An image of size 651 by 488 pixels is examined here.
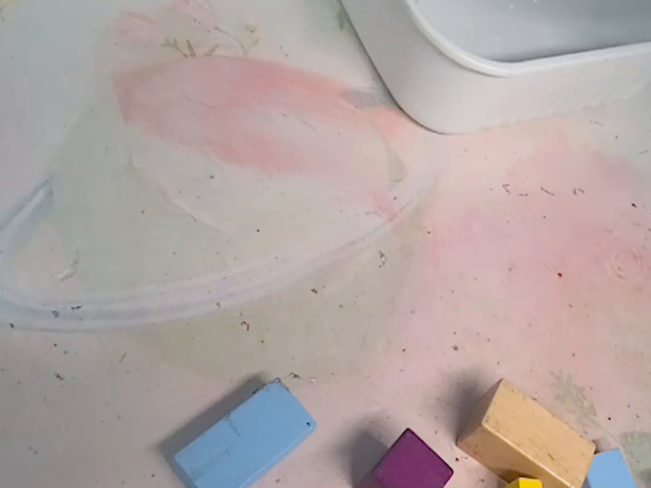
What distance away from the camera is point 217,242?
0.364 m

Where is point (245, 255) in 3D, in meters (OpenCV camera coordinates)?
(-0.040, 0.009, 0.365)

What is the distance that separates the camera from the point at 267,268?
0.364 metres

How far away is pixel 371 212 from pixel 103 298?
0.493ft

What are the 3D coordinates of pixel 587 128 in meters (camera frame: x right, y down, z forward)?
(0.186, -0.072, 0.490)

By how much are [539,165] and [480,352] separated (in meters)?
0.147

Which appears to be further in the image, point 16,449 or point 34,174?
point 34,174

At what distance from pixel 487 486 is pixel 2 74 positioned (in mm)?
314

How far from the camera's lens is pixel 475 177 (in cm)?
43.5

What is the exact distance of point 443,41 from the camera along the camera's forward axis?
38.8 cm

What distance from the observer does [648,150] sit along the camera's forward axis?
498mm

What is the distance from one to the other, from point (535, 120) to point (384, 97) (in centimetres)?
10.9

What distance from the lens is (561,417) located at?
1.176 feet

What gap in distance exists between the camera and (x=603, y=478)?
330 mm

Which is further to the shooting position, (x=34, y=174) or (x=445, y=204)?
(x=445, y=204)

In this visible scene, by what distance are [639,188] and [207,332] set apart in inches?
12.49

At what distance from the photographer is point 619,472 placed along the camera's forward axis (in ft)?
1.096

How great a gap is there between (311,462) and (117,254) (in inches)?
5.24

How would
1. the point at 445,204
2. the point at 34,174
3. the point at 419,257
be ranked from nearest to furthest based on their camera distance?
the point at 34,174, the point at 419,257, the point at 445,204

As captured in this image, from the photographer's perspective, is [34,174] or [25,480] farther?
[34,174]

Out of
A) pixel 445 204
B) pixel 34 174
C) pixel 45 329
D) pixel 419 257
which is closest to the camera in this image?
pixel 45 329

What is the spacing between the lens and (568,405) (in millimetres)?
364

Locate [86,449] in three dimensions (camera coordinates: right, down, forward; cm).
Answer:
(-10.2, 8.4, 29.3)
